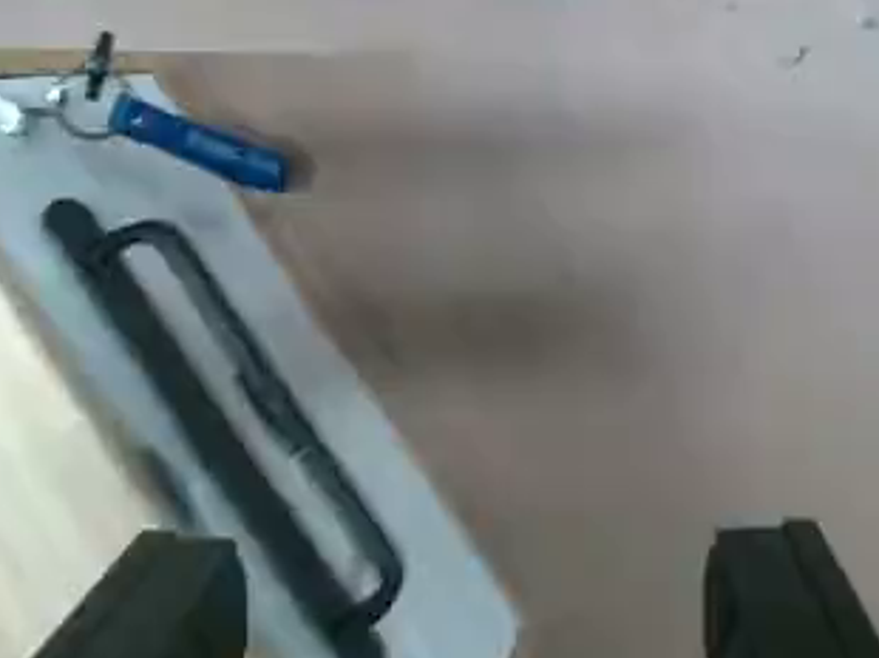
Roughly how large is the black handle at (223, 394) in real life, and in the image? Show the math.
Real size ~ 16.6 cm
Opposite edges: (114, 230), (375, 622)
Size in the image = sqrt((375 - 114)**2 + (622 - 230)**2) = 471 px
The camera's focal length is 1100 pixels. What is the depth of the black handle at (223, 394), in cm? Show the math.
Distance = focal length * real size / size in the image = 1100 * 16.6 / 471 = 38.8 cm
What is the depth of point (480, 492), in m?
0.547
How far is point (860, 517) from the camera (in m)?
0.526
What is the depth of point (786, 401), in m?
0.523
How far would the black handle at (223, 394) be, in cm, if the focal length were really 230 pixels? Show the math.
Distance = focal length * real size / size in the image = 230 * 16.6 / 471 = 8.1 cm
